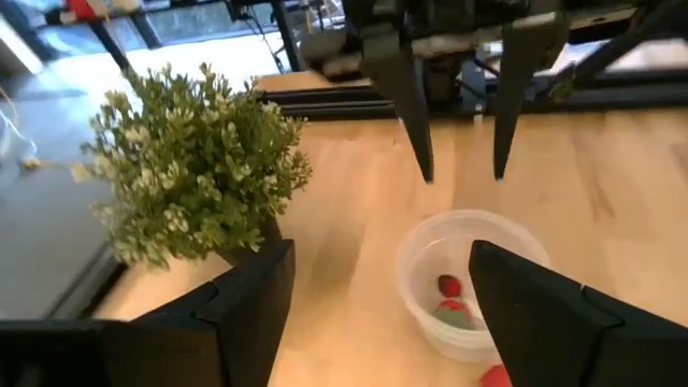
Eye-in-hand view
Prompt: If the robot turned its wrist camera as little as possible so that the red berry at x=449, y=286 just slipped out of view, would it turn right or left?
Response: left

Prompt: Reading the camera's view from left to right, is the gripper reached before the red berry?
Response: yes

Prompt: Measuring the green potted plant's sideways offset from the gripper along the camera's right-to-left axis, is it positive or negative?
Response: positive

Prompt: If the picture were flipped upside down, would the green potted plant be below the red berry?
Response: yes

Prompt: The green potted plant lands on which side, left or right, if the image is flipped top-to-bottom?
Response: left

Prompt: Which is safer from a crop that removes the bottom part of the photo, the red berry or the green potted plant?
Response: the green potted plant

